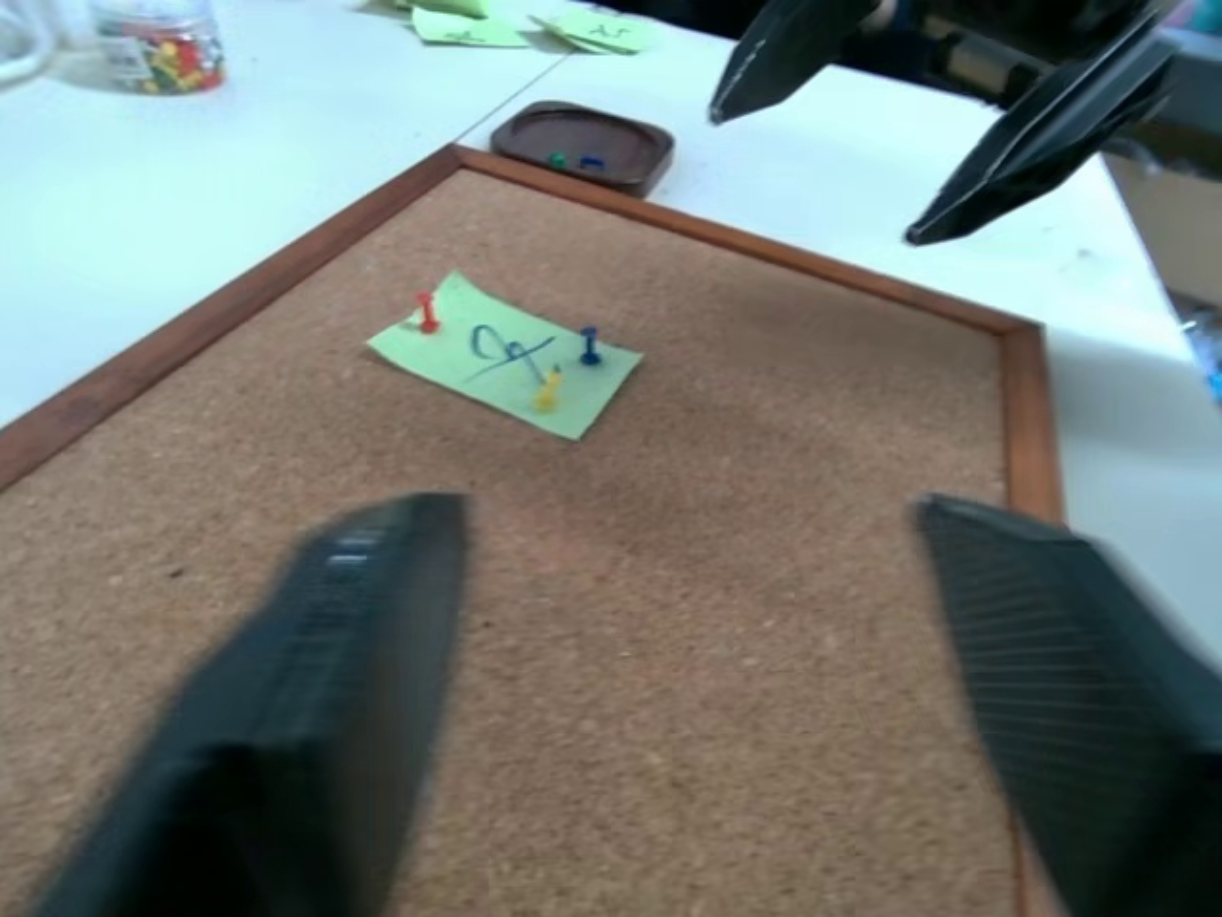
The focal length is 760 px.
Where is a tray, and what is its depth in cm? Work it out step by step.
Position in the image: (583, 148)
Edges: (508, 119), (667, 168)
Span in pixels = √((667 − 508)² + (168 − 119)²) = 166 px
Real span ≈ 9.2 cm
Distance = focal length × real span / span in pixels = 760 × 9.2 / 166 = 42.1 cm
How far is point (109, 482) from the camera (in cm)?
20.3
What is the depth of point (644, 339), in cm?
28.3
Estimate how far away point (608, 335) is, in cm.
28.2
